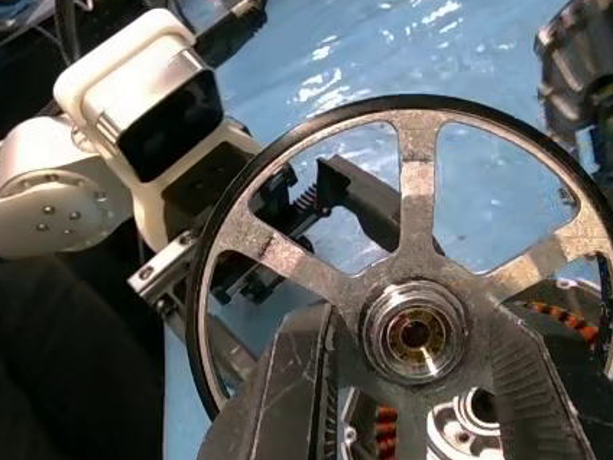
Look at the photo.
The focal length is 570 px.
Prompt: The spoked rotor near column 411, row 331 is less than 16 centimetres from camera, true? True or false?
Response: True.

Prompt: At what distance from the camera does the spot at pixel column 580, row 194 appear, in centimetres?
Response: Roughly 9.5 centimetres.

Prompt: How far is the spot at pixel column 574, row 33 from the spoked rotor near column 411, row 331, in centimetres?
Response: Roughly 8.7 centimetres.

